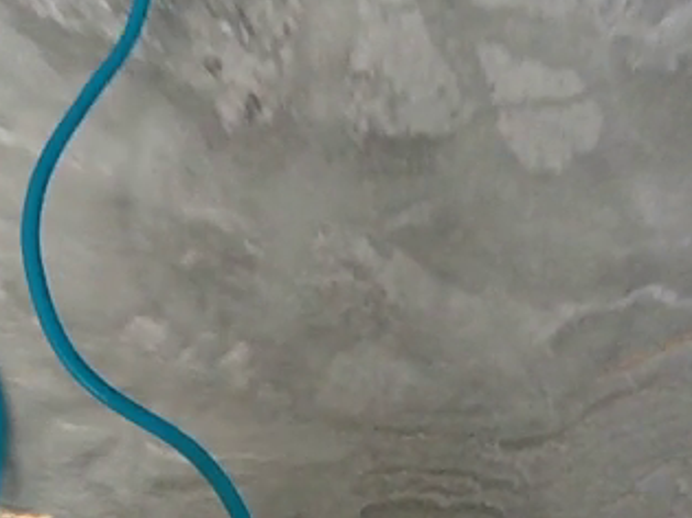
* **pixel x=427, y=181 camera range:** 105 mm.
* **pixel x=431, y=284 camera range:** 105 mm.
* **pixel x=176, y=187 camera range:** 104 mm.
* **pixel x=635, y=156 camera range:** 105 mm.
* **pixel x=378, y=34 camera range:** 103 mm.
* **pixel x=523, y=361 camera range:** 106 mm.
